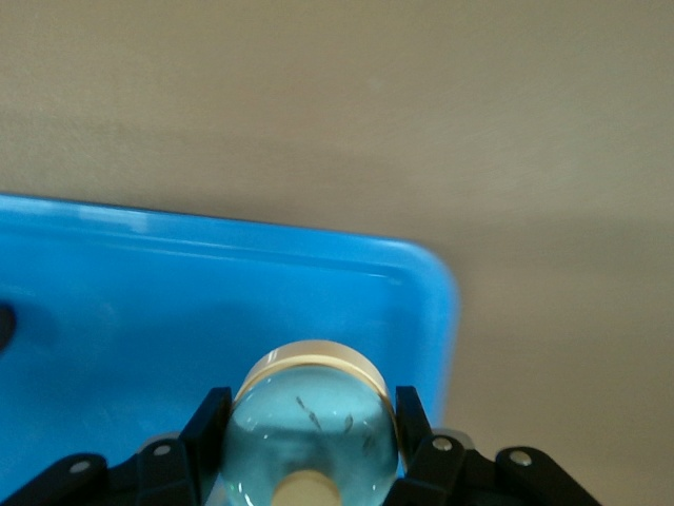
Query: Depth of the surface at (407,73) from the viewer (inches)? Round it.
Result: 9 inches.
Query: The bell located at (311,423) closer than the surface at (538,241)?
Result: Yep.
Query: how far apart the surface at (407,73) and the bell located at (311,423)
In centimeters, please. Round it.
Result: 19 centimeters.
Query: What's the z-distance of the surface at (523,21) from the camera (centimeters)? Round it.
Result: 22 centimeters.
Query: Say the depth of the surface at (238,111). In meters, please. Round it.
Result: 0.22 meters.
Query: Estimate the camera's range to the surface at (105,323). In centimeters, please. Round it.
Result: 24 centimeters.
